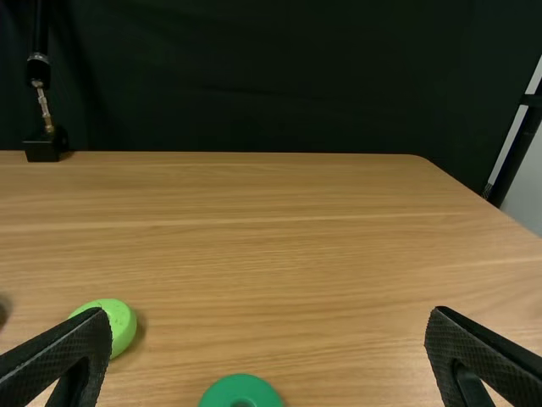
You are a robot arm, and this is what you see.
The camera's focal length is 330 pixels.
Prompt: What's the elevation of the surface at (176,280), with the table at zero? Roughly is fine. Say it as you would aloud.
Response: zero inches

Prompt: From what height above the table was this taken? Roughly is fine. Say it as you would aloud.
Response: nine inches

